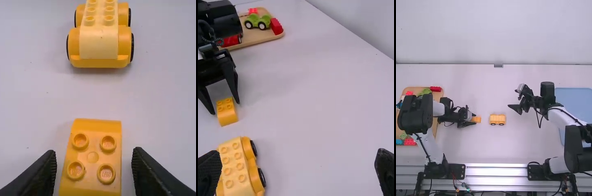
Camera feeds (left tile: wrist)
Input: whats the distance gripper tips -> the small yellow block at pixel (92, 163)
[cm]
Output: 0.8cm.
